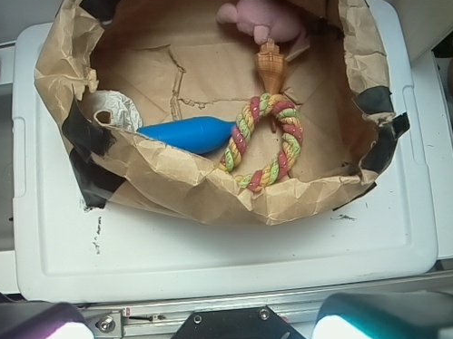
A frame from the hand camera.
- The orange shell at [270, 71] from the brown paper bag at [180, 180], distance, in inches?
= 6.3
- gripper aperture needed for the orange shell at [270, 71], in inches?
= 1.1
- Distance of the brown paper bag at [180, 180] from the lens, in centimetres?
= 18.5
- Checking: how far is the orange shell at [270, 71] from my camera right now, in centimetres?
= 27.0
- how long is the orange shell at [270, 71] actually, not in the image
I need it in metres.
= 0.047
